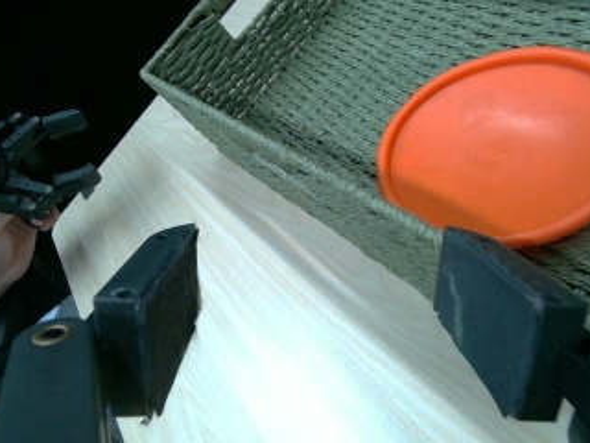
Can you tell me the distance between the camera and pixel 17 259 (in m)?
0.46

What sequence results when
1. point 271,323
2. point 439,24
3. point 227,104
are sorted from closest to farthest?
point 271,323 → point 439,24 → point 227,104

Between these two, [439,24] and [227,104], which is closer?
[439,24]

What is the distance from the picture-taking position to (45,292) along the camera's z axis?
1.848ft

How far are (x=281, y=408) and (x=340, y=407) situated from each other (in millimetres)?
44

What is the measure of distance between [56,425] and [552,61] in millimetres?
315

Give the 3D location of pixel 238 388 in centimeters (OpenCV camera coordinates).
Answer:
(-4.2, 12.4, 29.6)

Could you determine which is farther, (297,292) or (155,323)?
(297,292)

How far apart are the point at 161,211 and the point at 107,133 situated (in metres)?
0.43

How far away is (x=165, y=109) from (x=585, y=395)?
588 mm

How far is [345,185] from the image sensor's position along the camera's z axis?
0.17 m

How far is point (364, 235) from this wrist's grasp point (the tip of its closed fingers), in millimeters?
121

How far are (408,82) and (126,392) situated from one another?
33.4cm

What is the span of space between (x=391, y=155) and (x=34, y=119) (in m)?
0.39

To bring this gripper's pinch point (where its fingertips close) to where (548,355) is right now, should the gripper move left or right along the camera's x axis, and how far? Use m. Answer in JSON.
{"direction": "right", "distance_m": 0.039}

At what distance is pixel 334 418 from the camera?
0.824ft

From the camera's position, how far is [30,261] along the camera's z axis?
0.51 meters

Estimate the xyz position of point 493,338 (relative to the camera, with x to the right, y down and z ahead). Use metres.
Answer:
(0.039, 0.023, 0.080)

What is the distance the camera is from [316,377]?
269 millimetres

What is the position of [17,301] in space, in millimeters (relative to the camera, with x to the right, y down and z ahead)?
(-347, 100, 483)

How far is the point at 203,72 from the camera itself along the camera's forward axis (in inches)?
15.40

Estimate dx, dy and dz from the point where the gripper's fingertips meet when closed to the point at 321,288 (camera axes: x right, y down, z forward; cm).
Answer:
(1.5, 4.3, 18.5)

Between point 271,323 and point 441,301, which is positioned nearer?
point 441,301

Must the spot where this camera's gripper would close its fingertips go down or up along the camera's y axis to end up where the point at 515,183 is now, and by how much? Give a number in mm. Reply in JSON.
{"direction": "up", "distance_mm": 29}

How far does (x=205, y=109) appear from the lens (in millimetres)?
267

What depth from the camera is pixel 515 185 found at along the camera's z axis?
0.793ft

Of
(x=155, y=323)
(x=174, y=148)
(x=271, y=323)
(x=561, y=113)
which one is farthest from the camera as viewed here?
(x=174, y=148)
